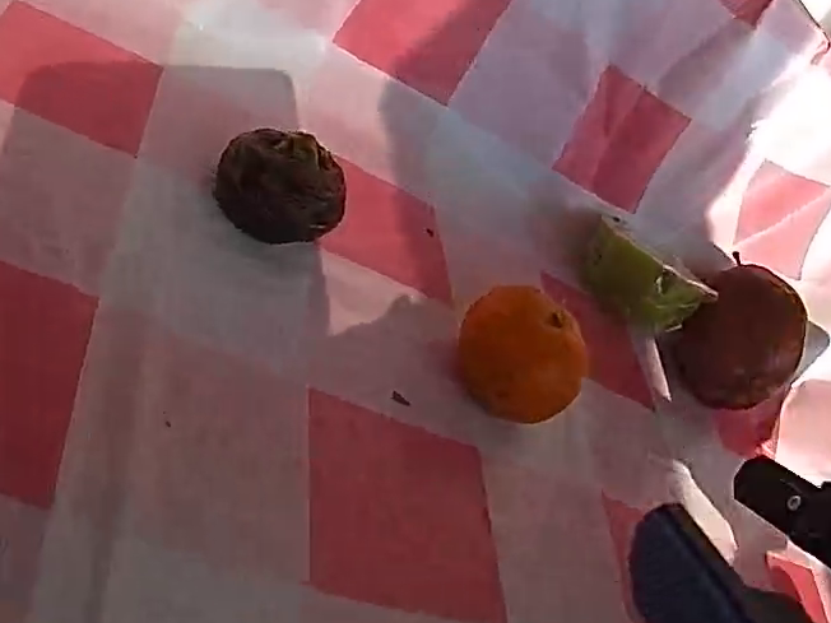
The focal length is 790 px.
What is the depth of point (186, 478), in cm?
16.0
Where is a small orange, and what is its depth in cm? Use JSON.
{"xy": [518, 342], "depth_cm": 22.3}
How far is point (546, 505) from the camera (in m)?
0.224
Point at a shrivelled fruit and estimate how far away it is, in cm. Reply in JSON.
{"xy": [277, 181], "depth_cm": 21.9}
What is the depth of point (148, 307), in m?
0.185
